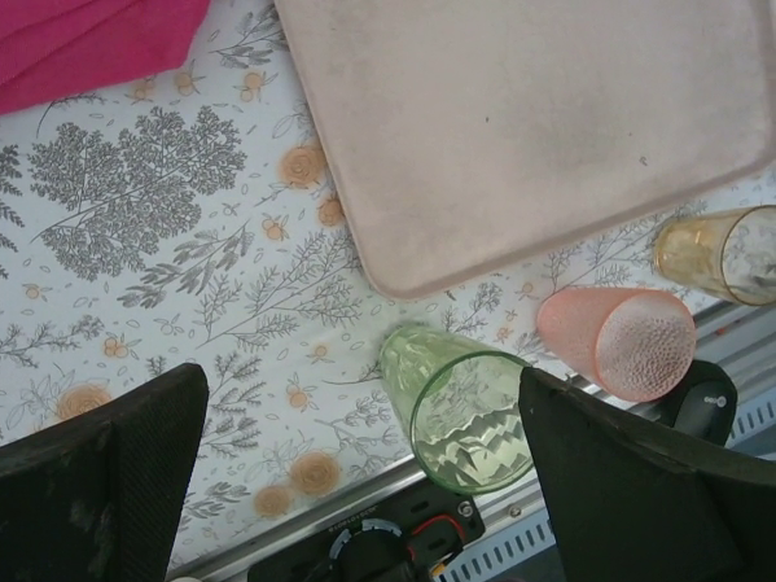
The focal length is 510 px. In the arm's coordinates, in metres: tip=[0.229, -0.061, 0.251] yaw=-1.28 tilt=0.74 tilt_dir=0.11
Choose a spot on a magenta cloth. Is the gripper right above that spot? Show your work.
Magenta cloth: pixel (20, 55)
Where the gripper would land: (311, 292)
Offset right in the image ≈ -0.180 m
Offset up in the image ≈ 0.154 m
Image right, in the arm's axes = (cos(yaw), sin(yaw)) = (cos(-1.28), sin(-1.28)) = (0.287, -0.958)
Image up, in the arm's axes = (-sin(yaw), cos(yaw)) = (0.958, 0.287)
Move = offset right · image right + offset up · image up = -0.180 · (0.287, -0.958) + 0.154 · (0.958, 0.287) = (0.096, 0.217) m
Goal = tip + move = (0.229, -0.061) + (0.096, 0.217) = (0.325, 0.156) m
Distance to move = √(0.096² + 0.217²) = 0.237 m
Lined up (within 0.02 m)? 0.237 ≥ 0.02, so no
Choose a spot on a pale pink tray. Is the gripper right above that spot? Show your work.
Pale pink tray: pixel (492, 130)
Where the gripper would land: (311, 292)
Offset right in the image ≈ 0.140 m
Offset up in the image ≈ 0.124 m
Image right, in the arm's axes = (cos(yaw), sin(yaw)) = (cos(-1.28), sin(-1.28)) = (0.287, -0.958)
Image up, in the arm's axes = (-sin(yaw), cos(yaw)) = (0.958, 0.287)
Move = offset right · image right + offset up · image up = 0.140 · (0.287, -0.958) + 0.124 · (0.958, 0.287) = (0.159, -0.099) m
Goal = tip + move = (0.229, -0.061) + (0.159, -0.099) = (0.388, -0.160) m
Distance to move = √(0.159² + (-0.099)²) = 0.187 m
Lined up (within 0.02 m)? 0.187 ≥ 0.02, so no
